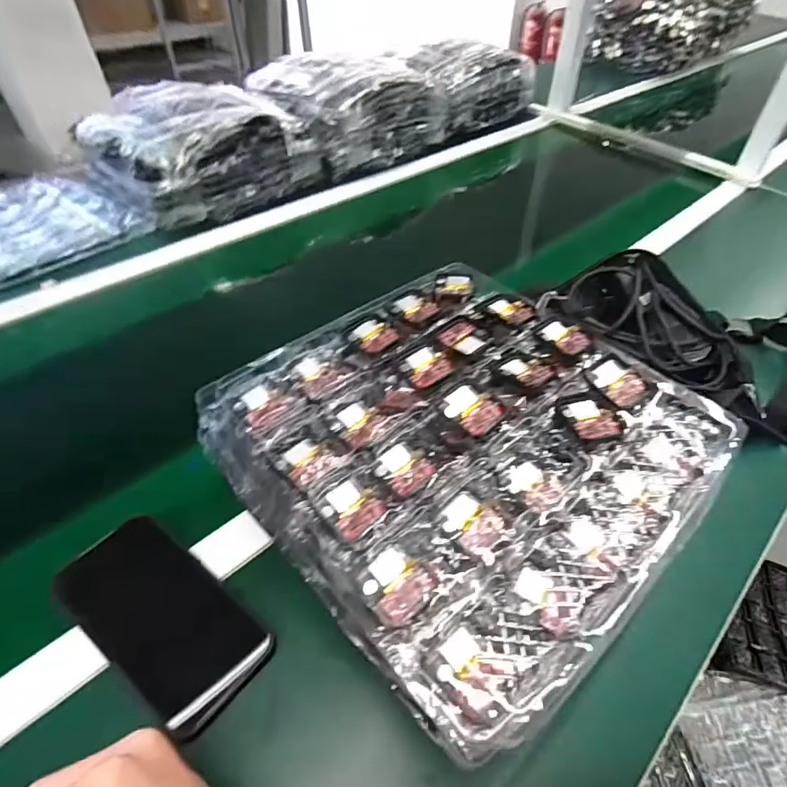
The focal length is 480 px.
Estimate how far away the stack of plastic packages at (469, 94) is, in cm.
103.0
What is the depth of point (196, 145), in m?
0.710
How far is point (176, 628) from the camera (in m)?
0.336
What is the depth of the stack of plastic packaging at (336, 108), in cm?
89.4
